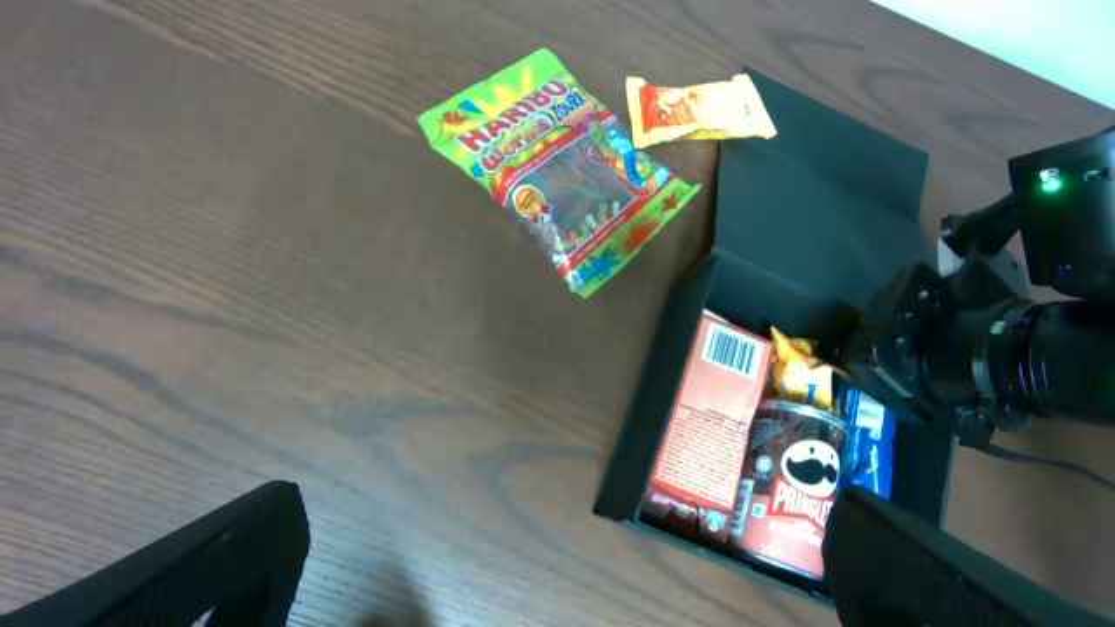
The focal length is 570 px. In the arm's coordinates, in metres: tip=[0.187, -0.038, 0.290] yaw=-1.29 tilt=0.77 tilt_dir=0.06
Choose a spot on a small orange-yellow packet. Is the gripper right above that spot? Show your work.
Small orange-yellow packet: pixel (715, 110)
Going straight down, the gripper lands at: (466, 490)
Error right in the picture ~ 0.186 m
Error up in the picture ~ 0.305 m
Picture right, in the arm's axes = (cos(yaw), sin(yaw)) = (cos(-1.29), sin(-1.29)) = (0.277, -0.961)
Picture up, in the arm's axes = (-sin(yaw), cos(yaw)) = (0.961, 0.277)
Move = error right * picture right + error up * picture up = 0.186 * (0.277, -0.961) + 0.305 * (0.961, 0.277) = (0.345, -0.094) m
Goal = tip + move = (0.187, -0.038) + (0.345, -0.094) = (0.532, -0.132) m
Distance to move = sqrt(0.345**2 + (-0.094)**2) = 0.358 m
Lined up (within 0.02 m)? 0.358 >= 0.02, so no
